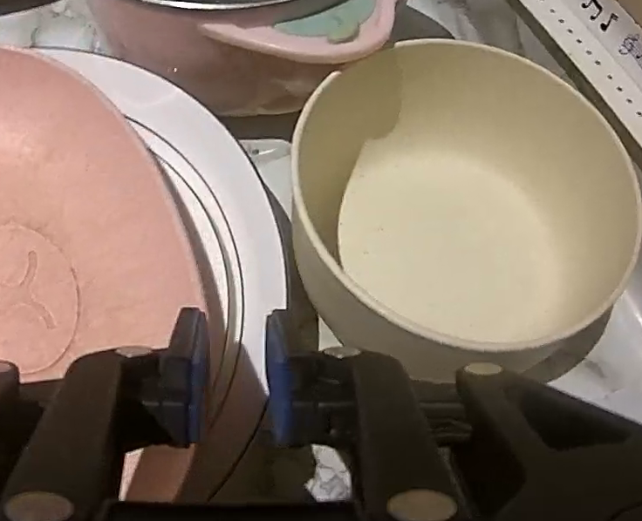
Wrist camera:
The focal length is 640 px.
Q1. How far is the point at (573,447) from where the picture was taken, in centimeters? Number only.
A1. 7.7

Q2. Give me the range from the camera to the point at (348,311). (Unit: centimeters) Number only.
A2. 17.9

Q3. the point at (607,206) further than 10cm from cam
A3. yep

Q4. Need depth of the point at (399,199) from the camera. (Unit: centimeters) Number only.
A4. 25.2

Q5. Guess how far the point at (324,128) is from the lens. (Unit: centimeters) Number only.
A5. 21.0

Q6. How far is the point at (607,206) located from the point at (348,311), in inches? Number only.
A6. 3.8

